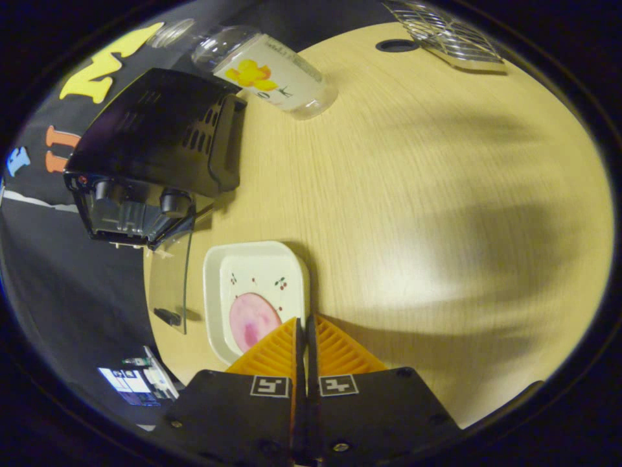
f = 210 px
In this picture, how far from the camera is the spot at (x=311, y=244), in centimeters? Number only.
15.4
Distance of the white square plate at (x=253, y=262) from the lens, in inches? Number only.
7.2
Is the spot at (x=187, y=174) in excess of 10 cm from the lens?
yes
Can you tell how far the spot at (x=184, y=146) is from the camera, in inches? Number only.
6.4
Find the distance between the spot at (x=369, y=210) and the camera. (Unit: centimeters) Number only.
13.1
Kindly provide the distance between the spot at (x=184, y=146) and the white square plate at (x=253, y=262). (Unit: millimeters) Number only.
150
